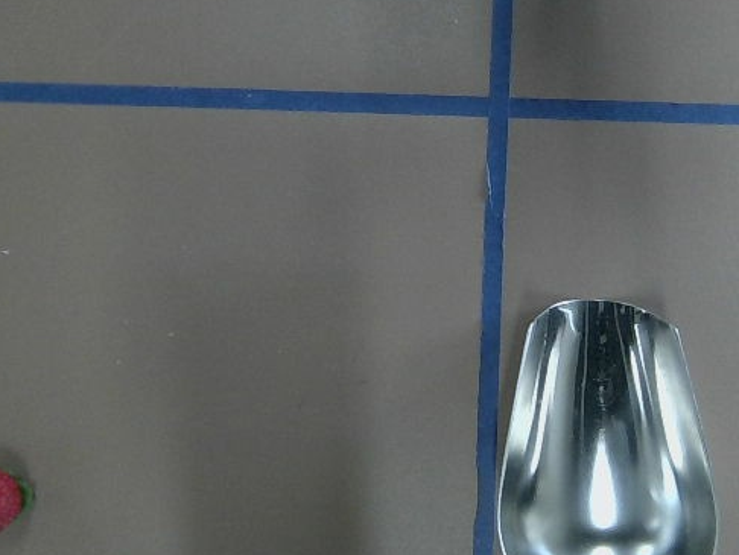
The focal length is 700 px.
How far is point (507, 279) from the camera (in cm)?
35.0
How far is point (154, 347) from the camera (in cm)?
34.9
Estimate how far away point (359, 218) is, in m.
0.35
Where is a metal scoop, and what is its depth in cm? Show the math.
Pixel: (607, 464)
Opposite edges: (499, 485), (712, 485)
Size in the image = 712 − 499 = 213 px
Physical size ≈ 10.1 cm
Distance = focal length × physical size ÷ size in the image = 700 × 10.1 ÷ 213 = 33.2 cm
